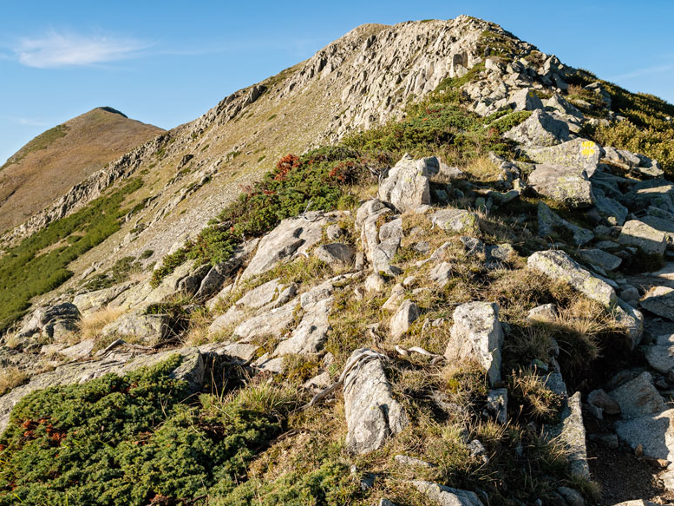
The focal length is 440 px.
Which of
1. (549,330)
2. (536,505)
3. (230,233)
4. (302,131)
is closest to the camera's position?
(536,505)

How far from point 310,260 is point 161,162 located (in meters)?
55.2

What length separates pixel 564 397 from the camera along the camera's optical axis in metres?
6.17

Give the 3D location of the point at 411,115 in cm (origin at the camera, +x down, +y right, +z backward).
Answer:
(-745, 407, -2335)

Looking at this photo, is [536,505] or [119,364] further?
[119,364]

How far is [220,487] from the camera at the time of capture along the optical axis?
5.37m

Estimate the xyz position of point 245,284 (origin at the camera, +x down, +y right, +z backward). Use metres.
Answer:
(0.85, -2.49, -12.32)

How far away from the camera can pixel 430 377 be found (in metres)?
6.14

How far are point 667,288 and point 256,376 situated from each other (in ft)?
28.7

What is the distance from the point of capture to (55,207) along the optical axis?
6122 cm

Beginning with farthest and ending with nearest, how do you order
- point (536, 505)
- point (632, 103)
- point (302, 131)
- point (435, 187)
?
point (302, 131) → point (632, 103) → point (435, 187) → point (536, 505)

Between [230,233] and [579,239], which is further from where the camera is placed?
[230,233]

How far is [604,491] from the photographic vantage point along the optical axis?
546 cm

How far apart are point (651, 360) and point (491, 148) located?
34.2ft

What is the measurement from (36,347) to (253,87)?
5852cm

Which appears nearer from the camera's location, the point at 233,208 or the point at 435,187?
the point at 435,187

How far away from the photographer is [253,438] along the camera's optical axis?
6147 millimetres

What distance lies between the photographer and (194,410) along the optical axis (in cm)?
688

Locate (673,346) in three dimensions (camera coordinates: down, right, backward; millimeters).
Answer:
(1684, 6061, -7378)

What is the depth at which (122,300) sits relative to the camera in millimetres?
17097

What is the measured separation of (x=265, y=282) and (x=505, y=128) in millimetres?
12297

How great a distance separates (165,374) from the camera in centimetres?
771

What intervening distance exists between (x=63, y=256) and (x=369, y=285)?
44.0m
